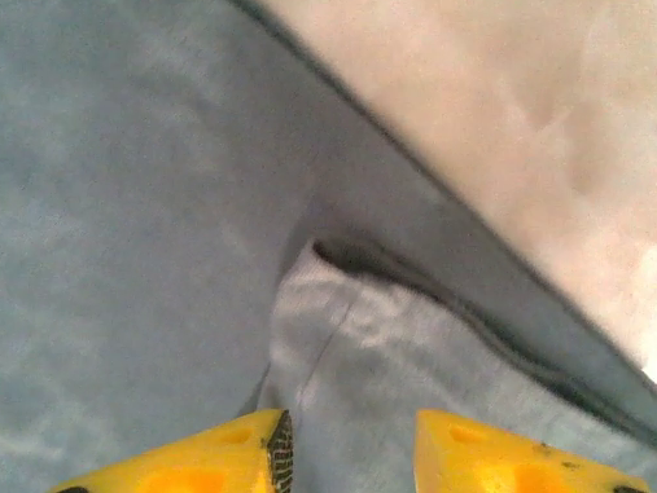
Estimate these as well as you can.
Next, the distance between the spot at pixel [39, 82] and the spot at pixel [395, 233]. Use millimetres.
Answer: 107
Next, the distance between the spot at pixel [69, 278] and the spot at pixel [513, 408]. Use millimetres.
Answer: 136
Next, the distance between the spot at pixel [68, 98] and the spot at pixel [389, 181]. Use millimetres.
Answer: 93
Estimate depth: the spot at pixel [513, 408]. Use millimetres.
Answer: 123
The spot at pixel [39, 82]: less than 200 millimetres from camera?
Answer: Yes
How far away from the viewer does the spot at pixel [395, 233] sit, in millimetres?
Answer: 120
